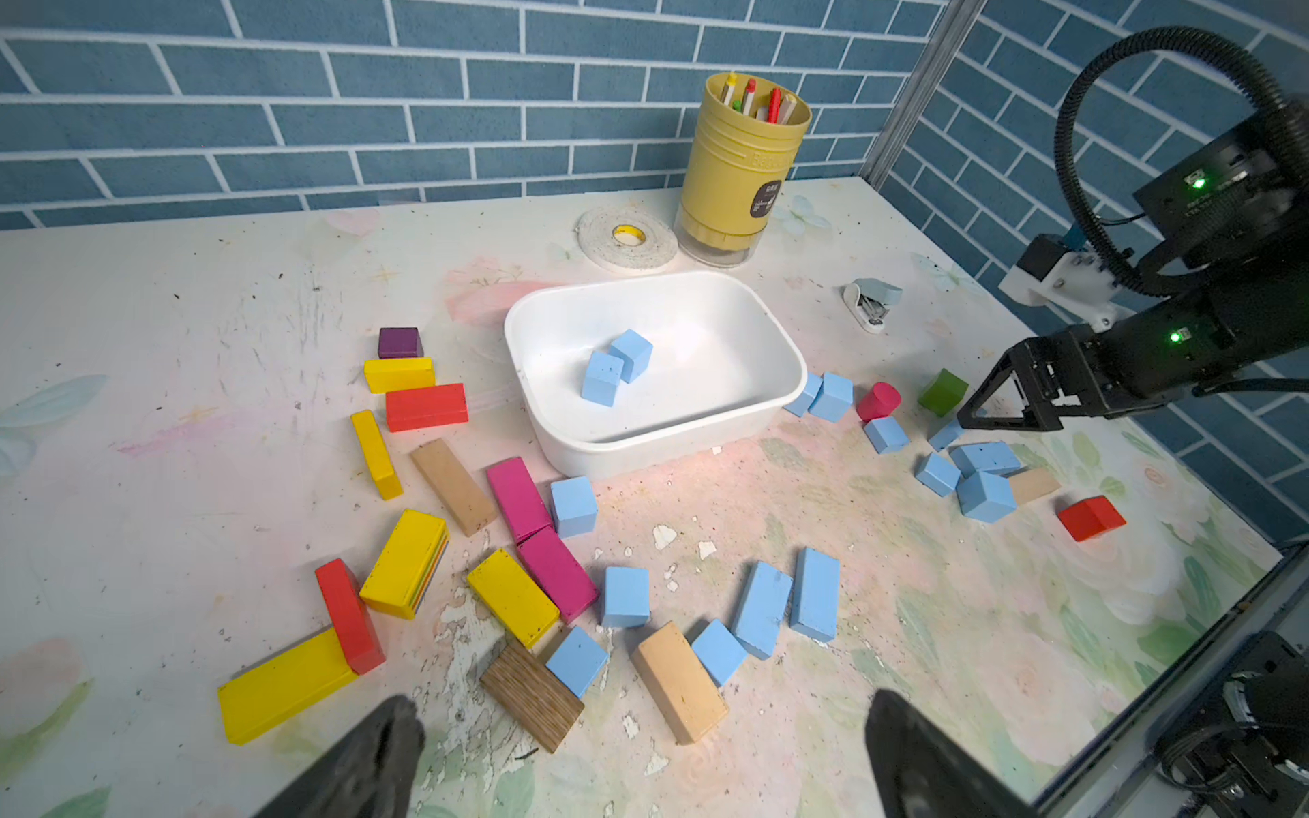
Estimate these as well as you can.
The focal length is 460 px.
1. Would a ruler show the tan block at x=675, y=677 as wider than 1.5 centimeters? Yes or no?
yes
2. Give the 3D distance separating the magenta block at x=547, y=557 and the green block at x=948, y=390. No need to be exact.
44 centimeters
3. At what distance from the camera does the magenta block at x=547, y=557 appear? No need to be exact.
32 centimeters
